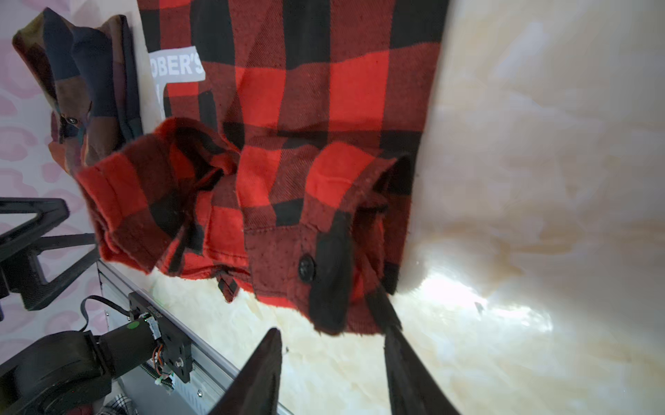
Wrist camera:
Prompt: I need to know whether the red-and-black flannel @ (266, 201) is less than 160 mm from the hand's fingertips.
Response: Yes

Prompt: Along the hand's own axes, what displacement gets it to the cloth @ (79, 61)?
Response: Left by 304 mm; up by 109 mm; forward by 274 mm

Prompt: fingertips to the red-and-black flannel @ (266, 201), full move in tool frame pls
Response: Left by 35 mm; up by 30 mm; forward by 60 mm

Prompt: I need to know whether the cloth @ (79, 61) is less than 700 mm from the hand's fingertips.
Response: Yes

